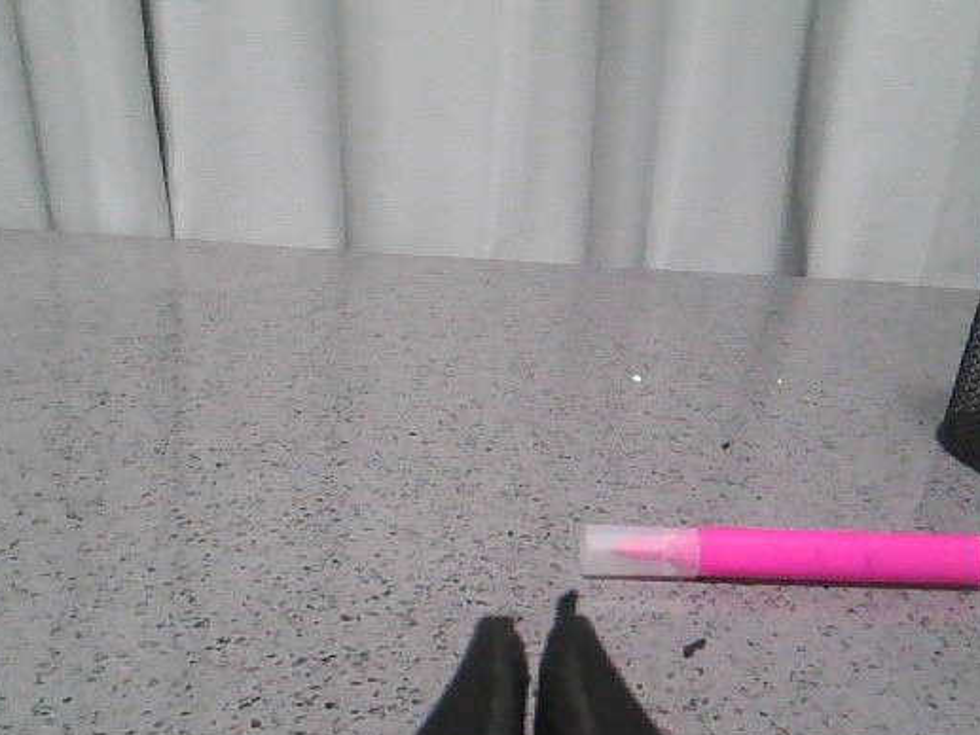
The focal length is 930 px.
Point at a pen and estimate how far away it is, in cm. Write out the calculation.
Pixel: (793, 557)
Opposite edges: (789, 582), (791, 529)
Apparent size = √((791 − 789)² + (582 − 529)²) = 53 px
True size ≈ 1.6 cm
Distance = focal length × true size ÷ apparent size = 930 × 1.6 ÷ 53 = 28.1 cm
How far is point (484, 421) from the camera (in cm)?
38.7
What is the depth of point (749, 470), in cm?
36.6
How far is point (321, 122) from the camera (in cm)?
57.9
